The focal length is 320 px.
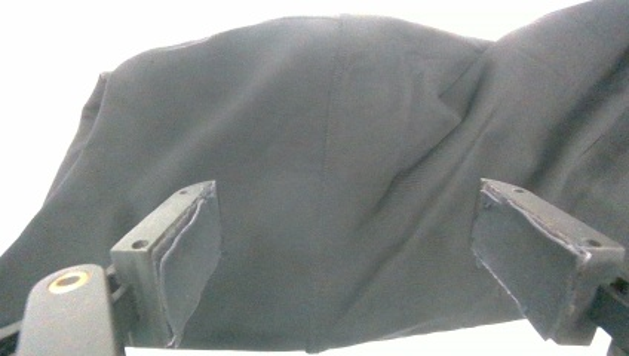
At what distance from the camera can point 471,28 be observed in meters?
0.239

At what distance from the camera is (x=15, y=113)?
16.9 centimetres

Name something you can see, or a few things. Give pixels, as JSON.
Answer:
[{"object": "cloth", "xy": [334, 111]}]

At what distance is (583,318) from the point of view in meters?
0.067
